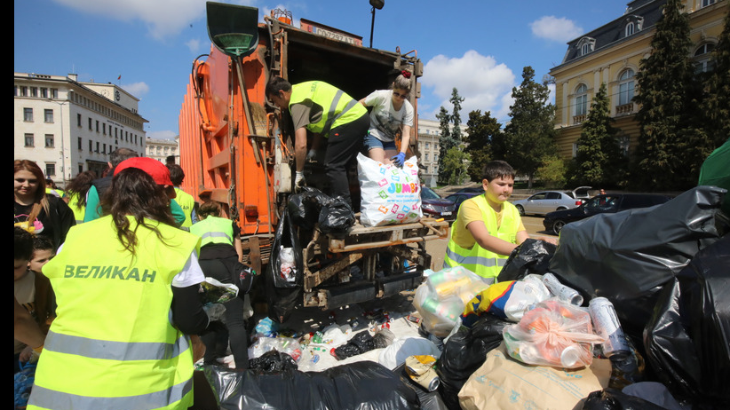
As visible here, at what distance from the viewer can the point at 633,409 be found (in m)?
1.09

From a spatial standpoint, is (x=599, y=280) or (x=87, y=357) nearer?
(x=87, y=357)

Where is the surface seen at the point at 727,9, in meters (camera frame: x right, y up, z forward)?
(17.13, 9.25, 17.66)

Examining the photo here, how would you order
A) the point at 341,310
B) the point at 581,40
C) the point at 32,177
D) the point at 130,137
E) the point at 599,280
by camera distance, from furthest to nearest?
the point at 130,137, the point at 581,40, the point at 341,310, the point at 32,177, the point at 599,280

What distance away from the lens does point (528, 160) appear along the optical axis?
985 inches

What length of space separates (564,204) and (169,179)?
51.8 feet

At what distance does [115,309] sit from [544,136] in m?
27.3

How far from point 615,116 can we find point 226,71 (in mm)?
25893

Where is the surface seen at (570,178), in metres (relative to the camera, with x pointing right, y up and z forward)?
(11.96, 1.53, 22.13)

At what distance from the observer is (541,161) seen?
80.3ft

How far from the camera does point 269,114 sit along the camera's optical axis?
3.83 m

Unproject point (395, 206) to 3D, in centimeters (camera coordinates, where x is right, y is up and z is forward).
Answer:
(26, -1, 326)

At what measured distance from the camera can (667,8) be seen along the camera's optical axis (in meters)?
18.5

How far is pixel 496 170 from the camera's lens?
2.69 m

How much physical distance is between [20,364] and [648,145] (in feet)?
74.3

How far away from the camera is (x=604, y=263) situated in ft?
5.34

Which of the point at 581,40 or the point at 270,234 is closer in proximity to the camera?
the point at 270,234

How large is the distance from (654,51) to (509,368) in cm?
2383

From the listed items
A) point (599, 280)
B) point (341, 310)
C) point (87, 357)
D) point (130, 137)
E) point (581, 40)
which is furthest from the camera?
point (130, 137)

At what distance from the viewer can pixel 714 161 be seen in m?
1.62

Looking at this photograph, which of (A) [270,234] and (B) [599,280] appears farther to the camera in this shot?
(A) [270,234]

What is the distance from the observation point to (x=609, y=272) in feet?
5.27

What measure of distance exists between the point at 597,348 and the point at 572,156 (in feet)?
91.9
